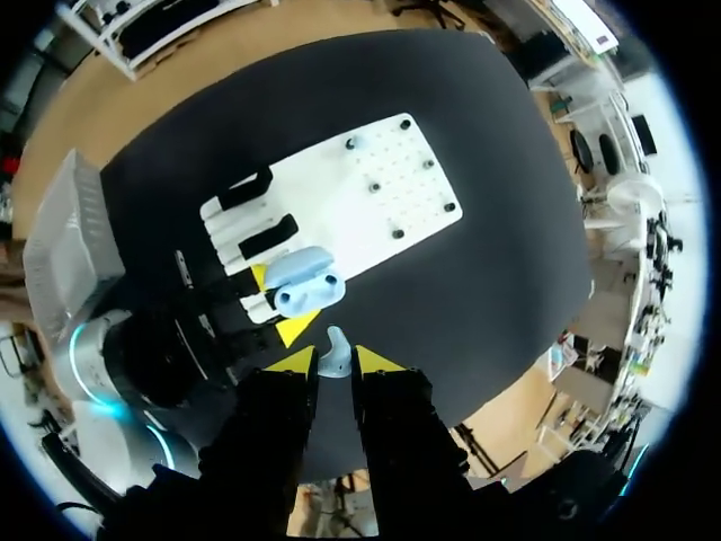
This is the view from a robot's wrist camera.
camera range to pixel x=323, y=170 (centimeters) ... 26
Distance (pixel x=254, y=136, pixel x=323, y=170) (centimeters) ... 10
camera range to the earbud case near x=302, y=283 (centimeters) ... 16
